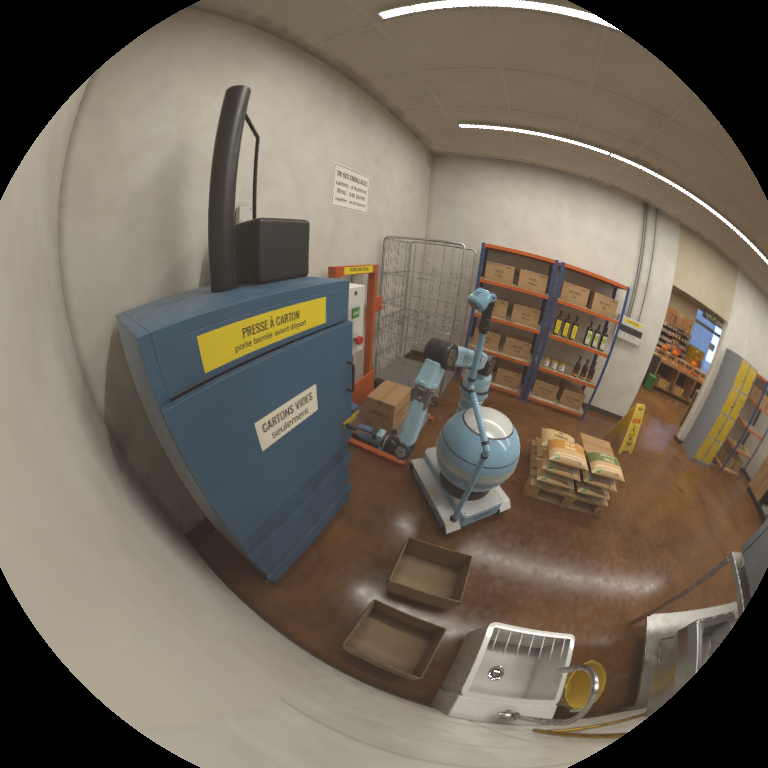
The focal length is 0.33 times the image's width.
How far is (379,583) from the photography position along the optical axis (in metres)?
1.147

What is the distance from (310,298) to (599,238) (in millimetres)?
3471

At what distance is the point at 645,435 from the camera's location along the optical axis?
2351 mm

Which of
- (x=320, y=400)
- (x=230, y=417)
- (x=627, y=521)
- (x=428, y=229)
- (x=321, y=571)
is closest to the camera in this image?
(x=230, y=417)

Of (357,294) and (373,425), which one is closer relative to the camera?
(357,294)

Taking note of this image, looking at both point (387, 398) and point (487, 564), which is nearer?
point (487, 564)

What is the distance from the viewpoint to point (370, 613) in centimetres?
97.6

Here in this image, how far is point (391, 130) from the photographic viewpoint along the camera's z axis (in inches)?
63.83

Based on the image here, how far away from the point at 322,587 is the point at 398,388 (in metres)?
1.655

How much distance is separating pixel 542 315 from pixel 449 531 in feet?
9.318

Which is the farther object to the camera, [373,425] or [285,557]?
[373,425]

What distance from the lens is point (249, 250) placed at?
77.0 cm

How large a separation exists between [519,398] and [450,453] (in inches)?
84.91

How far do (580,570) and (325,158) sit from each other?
333.0 cm

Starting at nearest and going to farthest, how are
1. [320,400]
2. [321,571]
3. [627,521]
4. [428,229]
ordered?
[320,400] < [321,571] < [627,521] < [428,229]

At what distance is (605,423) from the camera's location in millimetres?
2613

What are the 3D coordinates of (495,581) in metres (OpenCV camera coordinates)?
(0.677, 1.199, 1.129)

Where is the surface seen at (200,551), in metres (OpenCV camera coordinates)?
(-1.169, 1.067, 1.089)

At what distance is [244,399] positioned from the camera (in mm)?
656

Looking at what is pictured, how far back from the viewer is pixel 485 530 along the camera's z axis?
1.469 metres

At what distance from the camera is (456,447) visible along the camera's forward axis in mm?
1321

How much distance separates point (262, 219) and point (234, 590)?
1824mm

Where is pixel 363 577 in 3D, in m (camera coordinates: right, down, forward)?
(-0.117, 1.106, 1.174)
